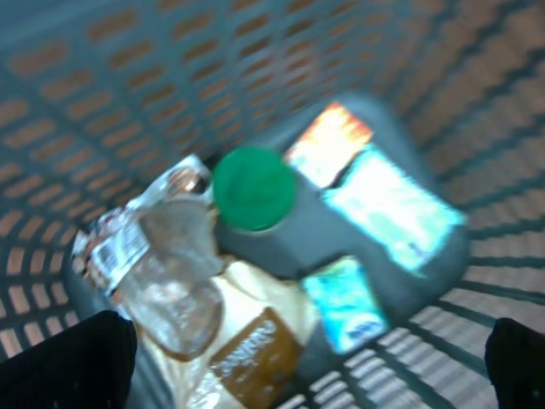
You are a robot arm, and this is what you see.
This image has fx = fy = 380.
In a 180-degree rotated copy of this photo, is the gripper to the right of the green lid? no
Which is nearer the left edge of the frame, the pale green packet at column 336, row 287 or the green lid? the green lid
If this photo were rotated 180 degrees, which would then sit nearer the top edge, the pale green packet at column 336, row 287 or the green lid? the pale green packet
